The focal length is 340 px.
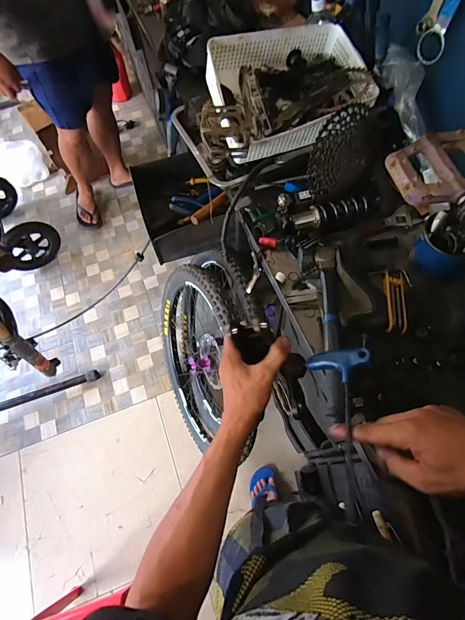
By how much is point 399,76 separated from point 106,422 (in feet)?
4.915

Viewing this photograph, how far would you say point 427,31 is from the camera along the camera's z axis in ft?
2.061

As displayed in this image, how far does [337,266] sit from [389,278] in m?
0.113

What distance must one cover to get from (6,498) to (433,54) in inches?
75.13

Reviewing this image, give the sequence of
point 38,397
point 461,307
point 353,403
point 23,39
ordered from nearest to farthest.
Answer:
point 353,403 < point 461,307 < point 23,39 < point 38,397

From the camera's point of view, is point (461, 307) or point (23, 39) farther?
point (23, 39)

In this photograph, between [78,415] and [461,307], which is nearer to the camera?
[461,307]

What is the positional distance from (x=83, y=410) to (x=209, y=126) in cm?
129.4

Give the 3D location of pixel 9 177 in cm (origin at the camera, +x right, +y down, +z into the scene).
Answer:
(-134.4, -80.1, 202.3)

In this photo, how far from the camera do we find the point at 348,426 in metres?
0.392

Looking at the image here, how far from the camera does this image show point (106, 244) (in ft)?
6.044

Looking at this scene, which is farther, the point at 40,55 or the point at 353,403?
the point at 40,55

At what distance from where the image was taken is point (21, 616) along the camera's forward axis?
1200 millimetres

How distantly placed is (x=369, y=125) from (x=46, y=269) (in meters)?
1.700

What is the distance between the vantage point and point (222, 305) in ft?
3.043

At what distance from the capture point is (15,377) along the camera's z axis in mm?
1570

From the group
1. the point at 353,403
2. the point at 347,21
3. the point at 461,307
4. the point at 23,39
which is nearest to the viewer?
the point at 353,403

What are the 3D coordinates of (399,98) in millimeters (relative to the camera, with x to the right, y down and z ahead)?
(331, -420, 665)

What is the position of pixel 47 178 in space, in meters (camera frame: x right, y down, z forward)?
(-1.121, -0.798, 2.030)

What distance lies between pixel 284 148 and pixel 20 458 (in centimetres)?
153.0

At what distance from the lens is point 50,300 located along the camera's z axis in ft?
5.609

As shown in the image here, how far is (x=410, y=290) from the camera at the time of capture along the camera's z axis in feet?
2.239

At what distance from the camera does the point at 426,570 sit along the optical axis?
345 millimetres
